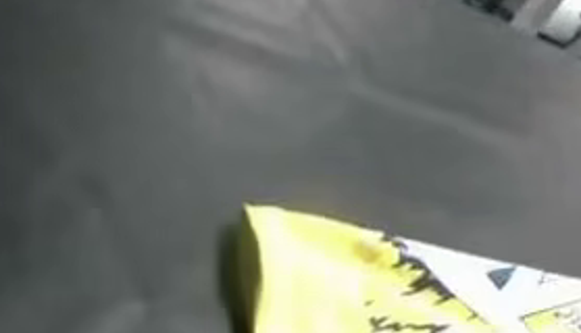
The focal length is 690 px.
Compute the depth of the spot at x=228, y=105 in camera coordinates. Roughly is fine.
The camera is separated from the spot at x=228, y=105 by 36 cm.
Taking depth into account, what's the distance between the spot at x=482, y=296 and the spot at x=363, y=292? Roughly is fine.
Going straight from the spot at x=482, y=296 to the spot at x=363, y=292 covers 7 cm.
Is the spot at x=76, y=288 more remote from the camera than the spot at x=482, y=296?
no
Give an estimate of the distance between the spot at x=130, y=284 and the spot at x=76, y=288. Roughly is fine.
Straight-line distance, the spot at x=130, y=284 to the spot at x=76, y=288: 2 cm.
